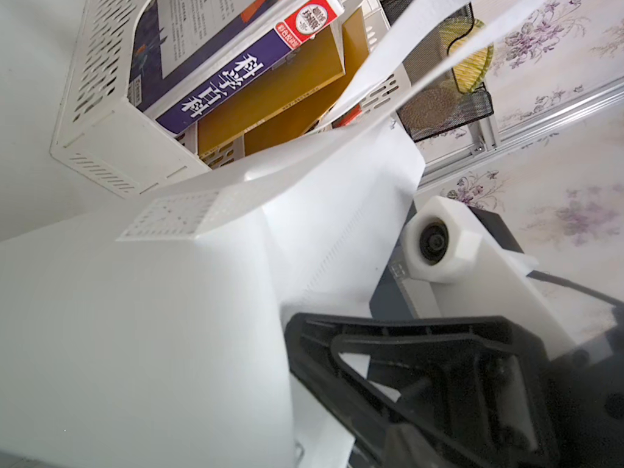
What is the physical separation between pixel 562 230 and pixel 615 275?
0.117 metres

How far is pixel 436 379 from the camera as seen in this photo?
140mm

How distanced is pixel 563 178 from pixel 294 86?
80.0 cm

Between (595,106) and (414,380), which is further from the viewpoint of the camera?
(595,106)

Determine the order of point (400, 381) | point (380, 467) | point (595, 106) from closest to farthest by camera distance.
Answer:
1. point (380, 467)
2. point (400, 381)
3. point (595, 106)

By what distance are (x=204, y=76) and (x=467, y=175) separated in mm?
825

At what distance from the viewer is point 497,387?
0.131 meters

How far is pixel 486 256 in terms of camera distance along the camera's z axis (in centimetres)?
18.4

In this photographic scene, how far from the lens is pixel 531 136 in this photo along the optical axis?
95.0 centimetres

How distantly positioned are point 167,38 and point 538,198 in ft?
2.776

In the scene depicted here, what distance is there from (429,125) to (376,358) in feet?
2.342

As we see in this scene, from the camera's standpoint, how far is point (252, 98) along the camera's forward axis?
0.356 metres

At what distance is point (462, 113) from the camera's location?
761mm

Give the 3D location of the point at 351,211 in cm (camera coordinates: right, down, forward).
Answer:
(1.5, -0.9, 16.3)

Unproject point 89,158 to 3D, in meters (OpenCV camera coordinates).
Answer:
(-0.190, -0.061, 0.334)

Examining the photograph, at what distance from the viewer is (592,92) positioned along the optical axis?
0.911 metres

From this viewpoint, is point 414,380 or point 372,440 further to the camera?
point 414,380

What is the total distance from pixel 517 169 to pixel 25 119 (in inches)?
37.60

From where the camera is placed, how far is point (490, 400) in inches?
5.18

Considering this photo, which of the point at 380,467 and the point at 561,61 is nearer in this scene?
the point at 380,467

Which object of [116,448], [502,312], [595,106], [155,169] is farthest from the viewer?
[595,106]

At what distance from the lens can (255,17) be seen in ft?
0.977

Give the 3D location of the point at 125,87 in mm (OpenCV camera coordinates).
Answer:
(-145, -107, 303)
